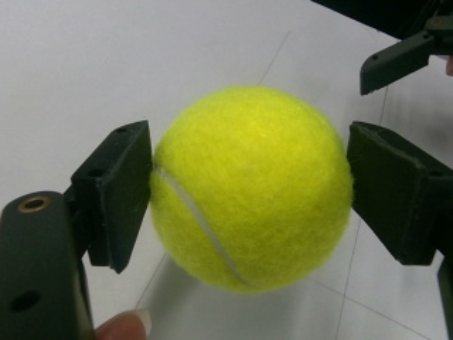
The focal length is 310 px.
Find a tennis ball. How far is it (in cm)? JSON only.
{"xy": [251, 179], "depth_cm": 6.7}
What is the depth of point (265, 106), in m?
0.075
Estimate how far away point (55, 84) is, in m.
0.185
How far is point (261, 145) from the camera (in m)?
0.068
